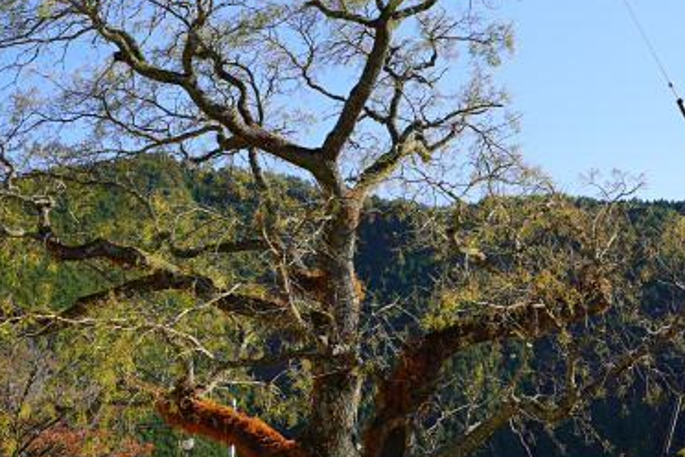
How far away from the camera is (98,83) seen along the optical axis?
60.4 ft

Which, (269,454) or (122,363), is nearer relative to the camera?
(122,363)

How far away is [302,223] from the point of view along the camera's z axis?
16651mm

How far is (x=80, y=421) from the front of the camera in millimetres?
17301

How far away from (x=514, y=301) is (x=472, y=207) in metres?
2.16

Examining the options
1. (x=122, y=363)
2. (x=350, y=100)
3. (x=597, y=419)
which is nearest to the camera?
(x=122, y=363)

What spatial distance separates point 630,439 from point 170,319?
117ft

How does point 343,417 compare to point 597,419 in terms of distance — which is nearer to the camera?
point 343,417

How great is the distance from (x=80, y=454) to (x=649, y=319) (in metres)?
20.0

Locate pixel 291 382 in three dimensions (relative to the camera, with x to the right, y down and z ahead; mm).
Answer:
(-841, 2549, 18180)

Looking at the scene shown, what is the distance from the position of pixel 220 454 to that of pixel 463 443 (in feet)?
123

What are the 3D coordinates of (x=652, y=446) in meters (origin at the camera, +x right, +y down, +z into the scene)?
(13.52, 9.52, 48.31)

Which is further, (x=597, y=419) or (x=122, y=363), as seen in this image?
(x=597, y=419)

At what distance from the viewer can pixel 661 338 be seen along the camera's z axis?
15.1 m

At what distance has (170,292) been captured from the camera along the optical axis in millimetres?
18794

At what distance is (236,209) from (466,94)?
4592 mm

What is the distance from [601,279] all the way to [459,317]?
8.82 feet

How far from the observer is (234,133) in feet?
60.1

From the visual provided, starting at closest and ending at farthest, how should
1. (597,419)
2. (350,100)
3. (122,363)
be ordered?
(122,363)
(350,100)
(597,419)

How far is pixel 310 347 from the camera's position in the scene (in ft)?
57.1

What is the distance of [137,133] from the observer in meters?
18.9

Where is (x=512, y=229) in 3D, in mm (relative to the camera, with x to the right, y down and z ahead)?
(2553, 16, 16635)

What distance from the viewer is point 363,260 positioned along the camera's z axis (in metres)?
52.5
